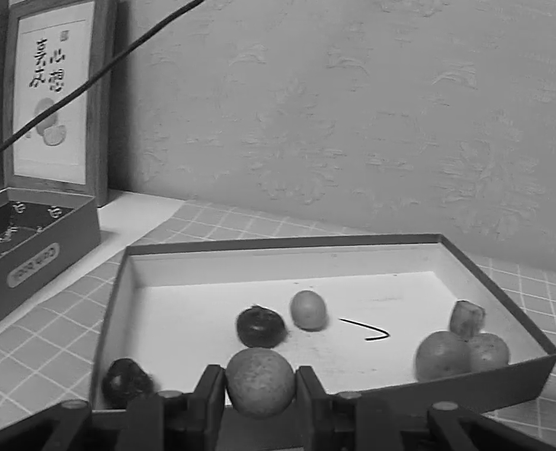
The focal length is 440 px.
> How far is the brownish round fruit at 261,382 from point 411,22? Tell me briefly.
Somewhere around 47.5 cm.
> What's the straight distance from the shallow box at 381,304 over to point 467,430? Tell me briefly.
approx 33.3 cm
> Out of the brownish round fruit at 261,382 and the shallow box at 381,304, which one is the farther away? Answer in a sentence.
The shallow box is further.
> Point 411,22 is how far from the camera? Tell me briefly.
About 47.2 cm from the camera.
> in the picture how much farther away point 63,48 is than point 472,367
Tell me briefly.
29.1 cm farther.
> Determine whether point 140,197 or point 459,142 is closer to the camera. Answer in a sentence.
The closer one is point 459,142.
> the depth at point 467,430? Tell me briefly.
Roughly 8.4 cm from the viewpoint.
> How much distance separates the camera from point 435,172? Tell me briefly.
Close to 52.8 cm.
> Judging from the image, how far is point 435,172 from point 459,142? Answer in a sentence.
The distance is about 5.0 cm.
